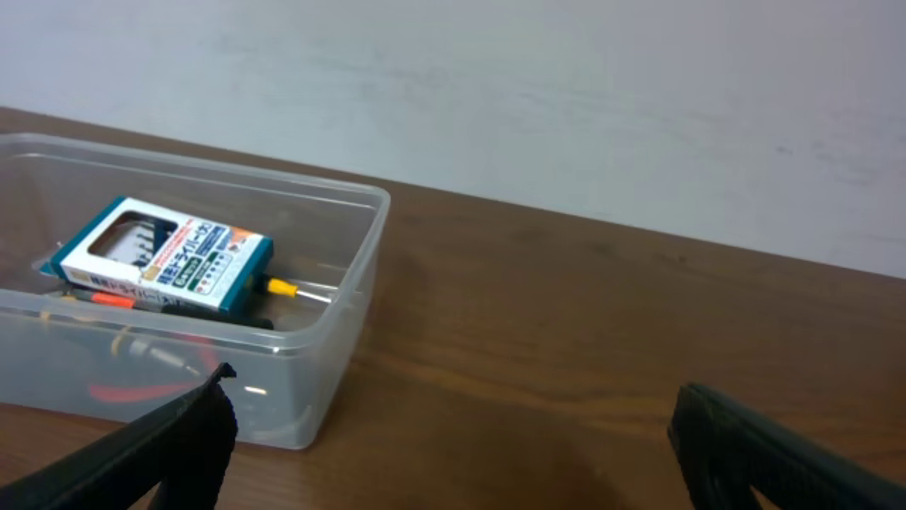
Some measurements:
Query: What's the left-right separation from the fingertips to the container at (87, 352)? Use a full sentence.
Result: Laterally, the container lies away from the gripper tips by 18.9 cm to the left.
Query: How far ahead of the fingertips, in the direction they point, is the container? Use a full sentence.
Result: Along the tool axis, the container sits beyond the tool tip by 12.1 cm.
